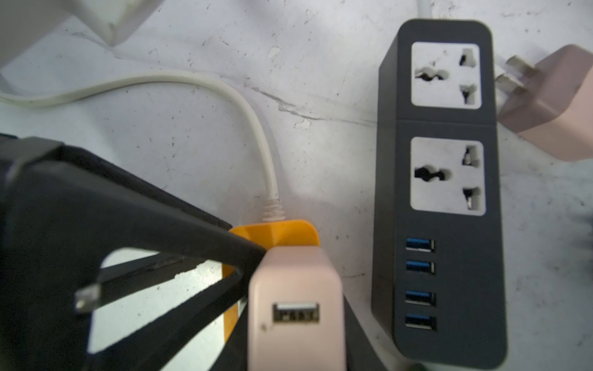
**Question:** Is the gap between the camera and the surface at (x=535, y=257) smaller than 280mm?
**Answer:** yes

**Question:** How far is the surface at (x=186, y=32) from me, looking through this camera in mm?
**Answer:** It's roughly 157mm from the lens.

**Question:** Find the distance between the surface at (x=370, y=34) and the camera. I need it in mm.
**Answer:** It's about 148mm away.

